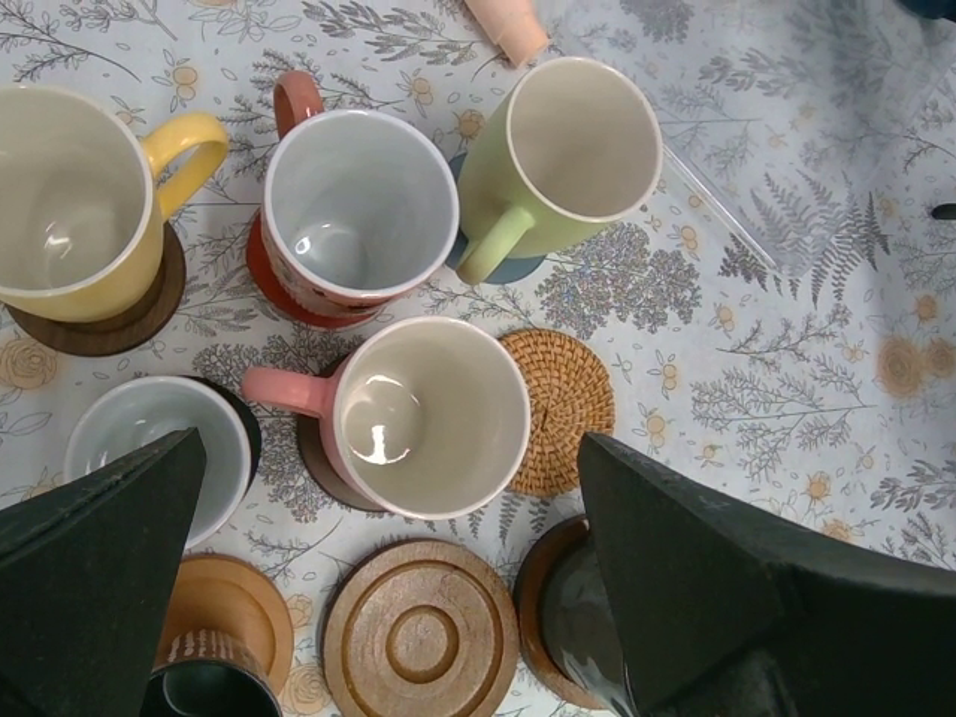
**tcp to the light green cup at (563,163) along the approach axis, how far
Give it in m. Number only.**
0.242

**Would you say the pink mug at (418,407) is less than 0.4 metres from the gripper's fingertips?**
Yep

**Relative to my gripper, is the light green cup at (563,163) on the left or the right?**
right

